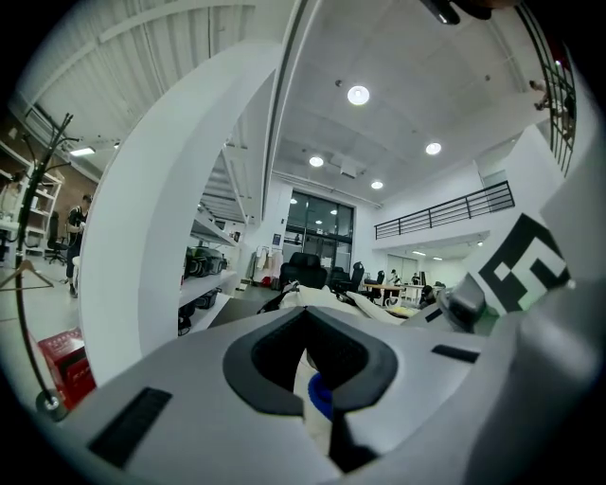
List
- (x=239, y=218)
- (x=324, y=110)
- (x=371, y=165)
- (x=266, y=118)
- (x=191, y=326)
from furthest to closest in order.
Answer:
(x=371, y=165) > (x=324, y=110) > (x=239, y=218) > (x=266, y=118) > (x=191, y=326)

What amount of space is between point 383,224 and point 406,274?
2996 mm

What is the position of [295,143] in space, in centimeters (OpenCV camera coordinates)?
(-30.5, -388.0, 526.5)

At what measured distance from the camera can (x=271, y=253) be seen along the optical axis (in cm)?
535.5

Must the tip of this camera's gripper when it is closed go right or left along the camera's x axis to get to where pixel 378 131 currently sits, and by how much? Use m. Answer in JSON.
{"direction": "right", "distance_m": 2.639}

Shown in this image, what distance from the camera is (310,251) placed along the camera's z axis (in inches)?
249.20

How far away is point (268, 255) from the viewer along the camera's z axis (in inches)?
208.50

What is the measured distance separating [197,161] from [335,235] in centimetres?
668.2

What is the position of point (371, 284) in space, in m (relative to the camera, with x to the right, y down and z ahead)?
(1.737, 1.203, 3.330)

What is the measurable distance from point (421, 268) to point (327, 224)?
5712 millimetres

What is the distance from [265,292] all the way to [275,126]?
15.060 ft

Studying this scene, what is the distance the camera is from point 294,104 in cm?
366.4

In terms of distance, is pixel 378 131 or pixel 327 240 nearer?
pixel 378 131

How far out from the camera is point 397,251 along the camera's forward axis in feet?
20.27

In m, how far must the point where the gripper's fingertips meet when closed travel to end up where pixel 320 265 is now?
1.52

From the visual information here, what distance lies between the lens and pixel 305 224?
647.4cm

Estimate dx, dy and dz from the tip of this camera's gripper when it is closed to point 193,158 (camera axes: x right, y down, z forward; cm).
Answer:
(-32.2, -27.9, 20.8)

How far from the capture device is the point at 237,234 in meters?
2.06

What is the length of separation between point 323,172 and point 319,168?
0.32 m

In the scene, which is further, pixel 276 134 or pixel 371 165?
pixel 371 165

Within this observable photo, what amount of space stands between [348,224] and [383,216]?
191.7 cm

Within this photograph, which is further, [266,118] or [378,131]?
[378,131]

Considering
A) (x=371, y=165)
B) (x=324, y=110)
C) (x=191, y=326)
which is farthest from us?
(x=371, y=165)

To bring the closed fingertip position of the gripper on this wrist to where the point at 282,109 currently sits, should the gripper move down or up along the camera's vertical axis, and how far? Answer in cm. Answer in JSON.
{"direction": "up", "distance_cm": 155.1}

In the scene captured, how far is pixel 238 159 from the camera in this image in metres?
1.95

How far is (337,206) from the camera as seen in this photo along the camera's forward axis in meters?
7.10

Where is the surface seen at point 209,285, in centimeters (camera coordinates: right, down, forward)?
(-71.8, 37.1, 95.2)
